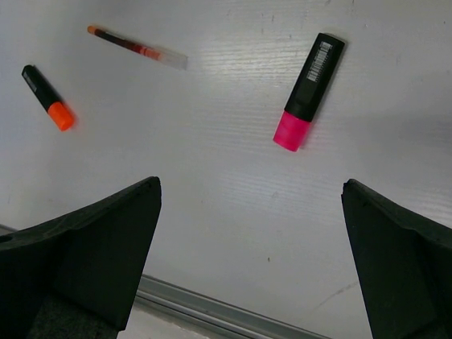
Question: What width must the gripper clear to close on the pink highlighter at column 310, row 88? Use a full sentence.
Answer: The real-world width of the pink highlighter at column 310, row 88 is close to 2.7 cm.

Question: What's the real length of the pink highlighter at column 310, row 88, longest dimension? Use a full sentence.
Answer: The true length of the pink highlighter at column 310, row 88, not its pixel size, is 10.5 cm.

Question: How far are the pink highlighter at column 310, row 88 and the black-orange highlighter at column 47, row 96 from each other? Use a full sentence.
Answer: Going straight from the pink highlighter at column 310, row 88 to the black-orange highlighter at column 47, row 96 covers 37.1 cm.

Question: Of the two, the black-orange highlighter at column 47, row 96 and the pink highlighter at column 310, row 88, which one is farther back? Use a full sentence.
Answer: As for the black-orange highlighter at column 47, row 96 and the pink highlighter at column 310, row 88, the farther away is the black-orange highlighter.

